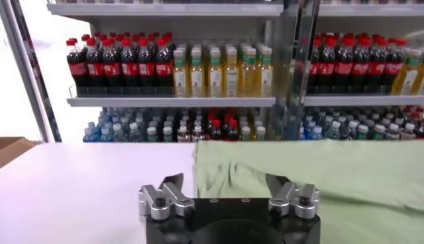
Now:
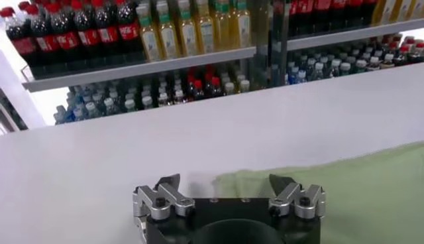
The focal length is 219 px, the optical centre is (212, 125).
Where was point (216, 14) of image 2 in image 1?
[243, 64]
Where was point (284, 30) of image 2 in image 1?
[303, 87]
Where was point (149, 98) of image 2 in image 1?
[170, 128]
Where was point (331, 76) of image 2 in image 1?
[348, 136]
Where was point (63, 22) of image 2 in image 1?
[112, 54]
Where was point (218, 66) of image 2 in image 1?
[238, 110]
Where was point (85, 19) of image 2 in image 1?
[130, 54]
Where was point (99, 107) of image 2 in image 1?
[124, 129]
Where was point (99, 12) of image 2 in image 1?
[142, 50]
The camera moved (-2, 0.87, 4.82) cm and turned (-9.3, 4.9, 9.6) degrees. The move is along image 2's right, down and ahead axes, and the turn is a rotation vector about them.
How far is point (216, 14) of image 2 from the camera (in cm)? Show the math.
In image 1: (243, 64)
Lens distortion: small
Corrected for the turn = (243, 64) rotated by (9.3, -4.9, -9.6) degrees = (211, 21)
Disparity in y = 21 - 14 = 7 px, too small to triangulate
Estimated depth ~ 82.7 cm
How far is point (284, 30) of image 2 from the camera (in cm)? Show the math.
In image 1: (303, 87)
Lens distortion: small
Corrected for the turn = (303, 87) rotated by (9.3, -4.9, -9.6) degrees = (275, 37)
Disparity in x = 275 - 284 = -9 px, too small to triangulate
Estimated depth ~ 75.9 cm
